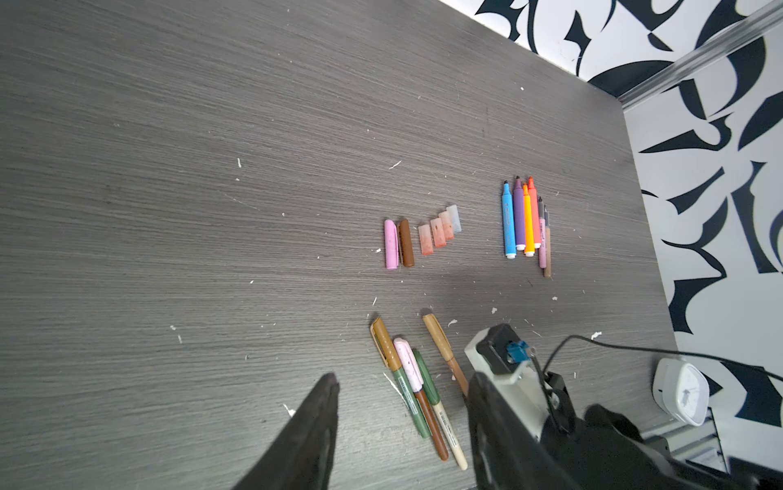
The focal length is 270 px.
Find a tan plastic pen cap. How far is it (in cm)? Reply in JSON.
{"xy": [436, 330], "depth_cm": 34.4}
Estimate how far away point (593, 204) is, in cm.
57.6
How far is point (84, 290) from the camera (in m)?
0.224
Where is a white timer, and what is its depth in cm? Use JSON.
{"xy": [681, 388], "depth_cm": 49.1}
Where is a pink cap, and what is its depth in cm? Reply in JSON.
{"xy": [390, 230], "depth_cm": 34.2}
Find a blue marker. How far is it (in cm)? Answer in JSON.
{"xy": [509, 239], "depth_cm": 42.9}
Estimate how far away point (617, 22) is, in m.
0.588
